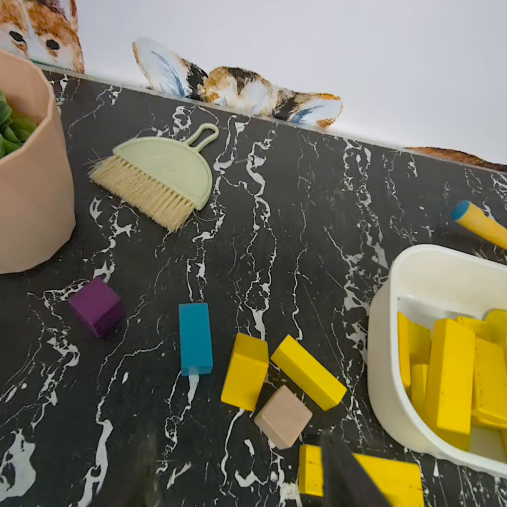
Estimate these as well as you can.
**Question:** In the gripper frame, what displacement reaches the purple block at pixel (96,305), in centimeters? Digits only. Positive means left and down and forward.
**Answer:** (11.4, 5.3, 15.7)

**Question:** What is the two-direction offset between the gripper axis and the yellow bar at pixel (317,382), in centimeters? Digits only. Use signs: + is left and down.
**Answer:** (-6.0, 10.1)

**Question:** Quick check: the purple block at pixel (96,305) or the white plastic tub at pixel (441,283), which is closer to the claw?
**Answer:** purple block

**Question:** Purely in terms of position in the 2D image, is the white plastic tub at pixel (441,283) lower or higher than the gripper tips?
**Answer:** higher

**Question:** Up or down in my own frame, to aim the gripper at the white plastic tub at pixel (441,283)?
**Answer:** down

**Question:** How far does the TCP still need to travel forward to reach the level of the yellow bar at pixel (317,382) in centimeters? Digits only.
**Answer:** 12.8

